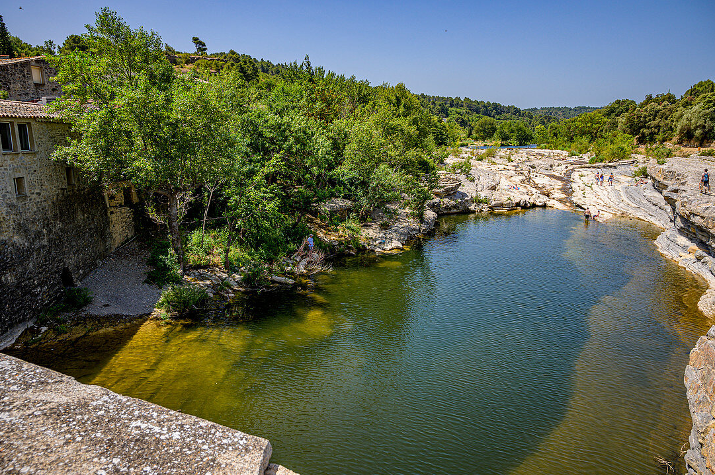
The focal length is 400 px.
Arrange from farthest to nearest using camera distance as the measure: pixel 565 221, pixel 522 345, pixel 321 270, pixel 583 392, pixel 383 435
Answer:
pixel 565 221, pixel 321 270, pixel 522 345, pixel 583 392, pixel 383 435

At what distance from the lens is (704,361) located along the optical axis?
562 inches

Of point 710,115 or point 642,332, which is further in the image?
point 710,115

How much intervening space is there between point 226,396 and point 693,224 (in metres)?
29.3

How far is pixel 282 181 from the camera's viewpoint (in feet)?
108

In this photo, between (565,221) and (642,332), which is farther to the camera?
(565,221)

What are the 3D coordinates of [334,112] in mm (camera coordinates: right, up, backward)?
(-2953, 15955, -50721)

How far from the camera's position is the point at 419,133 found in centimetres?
5356

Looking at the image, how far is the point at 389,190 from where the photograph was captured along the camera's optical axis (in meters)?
37.9

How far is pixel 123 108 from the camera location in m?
19.9

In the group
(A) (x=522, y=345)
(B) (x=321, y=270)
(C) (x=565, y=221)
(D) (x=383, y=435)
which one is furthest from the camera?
(C) (x=565, y=221)

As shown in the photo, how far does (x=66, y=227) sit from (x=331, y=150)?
1970cm

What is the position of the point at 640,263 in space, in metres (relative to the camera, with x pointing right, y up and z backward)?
(23.53, -2.19, -33.12)

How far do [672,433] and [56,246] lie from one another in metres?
28.9

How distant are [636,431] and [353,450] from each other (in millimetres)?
10755

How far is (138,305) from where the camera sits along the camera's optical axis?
21.6m

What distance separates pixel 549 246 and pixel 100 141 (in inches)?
1439

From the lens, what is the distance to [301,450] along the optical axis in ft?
44.4

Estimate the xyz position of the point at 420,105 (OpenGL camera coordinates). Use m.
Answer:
(12.20, 25.71, -77.30)

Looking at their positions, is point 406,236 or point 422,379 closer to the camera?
point 422,379

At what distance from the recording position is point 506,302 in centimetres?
2543

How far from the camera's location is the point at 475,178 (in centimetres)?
6543

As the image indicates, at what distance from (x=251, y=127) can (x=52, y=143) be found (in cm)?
1222
